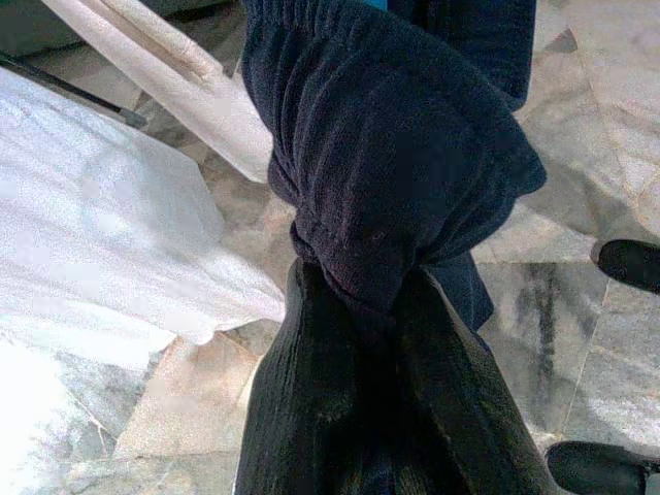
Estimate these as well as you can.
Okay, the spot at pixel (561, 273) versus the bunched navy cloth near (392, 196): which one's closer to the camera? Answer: The closer one is the bunched navy cloth near (392, 196).
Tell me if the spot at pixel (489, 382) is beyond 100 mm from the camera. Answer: nope
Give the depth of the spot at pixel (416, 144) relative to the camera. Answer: It's roughly 6.5 cm from the lens.
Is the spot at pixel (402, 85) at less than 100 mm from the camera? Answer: yep
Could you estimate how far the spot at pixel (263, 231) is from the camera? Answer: Close to 85.7 cm.
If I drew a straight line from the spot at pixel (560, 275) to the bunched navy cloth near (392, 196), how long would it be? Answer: Roughly 69.7 cm.
